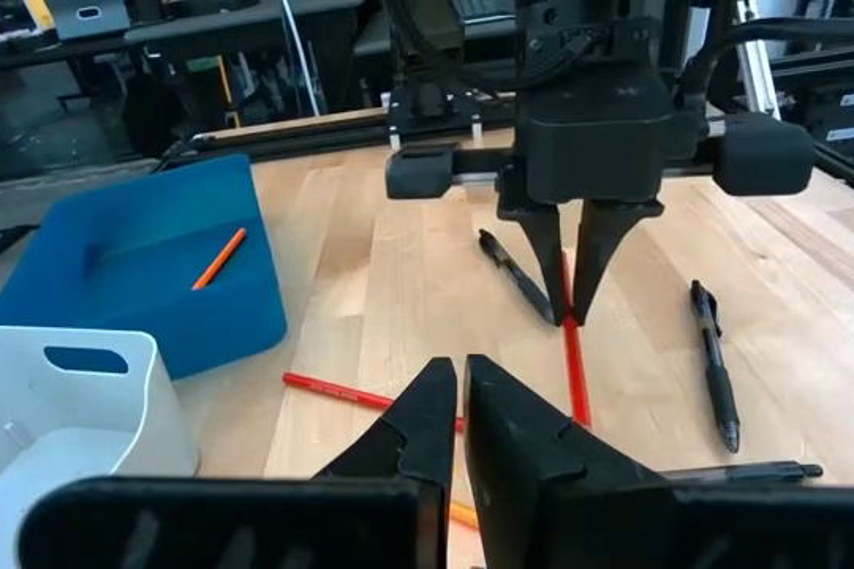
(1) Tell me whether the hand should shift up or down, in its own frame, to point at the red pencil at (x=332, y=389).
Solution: Down
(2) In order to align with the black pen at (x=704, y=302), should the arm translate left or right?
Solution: Right
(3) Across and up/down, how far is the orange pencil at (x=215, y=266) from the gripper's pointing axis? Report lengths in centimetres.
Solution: 18.7 centimetres to the left; 8.1 centimetres down
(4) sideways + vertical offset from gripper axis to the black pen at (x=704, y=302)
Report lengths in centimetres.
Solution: 18.0 centimetres to the right; 6.6 centimetres down
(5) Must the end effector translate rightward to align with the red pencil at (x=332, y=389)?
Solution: No
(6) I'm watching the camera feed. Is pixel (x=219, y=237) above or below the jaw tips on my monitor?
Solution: Above
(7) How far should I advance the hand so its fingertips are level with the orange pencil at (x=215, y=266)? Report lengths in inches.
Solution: 13.3 inches
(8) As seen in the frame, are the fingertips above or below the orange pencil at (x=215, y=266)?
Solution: Below
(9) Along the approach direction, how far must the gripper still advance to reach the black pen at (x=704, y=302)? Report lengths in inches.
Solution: 8.4 inches
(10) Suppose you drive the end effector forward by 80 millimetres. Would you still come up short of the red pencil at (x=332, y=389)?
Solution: Yes
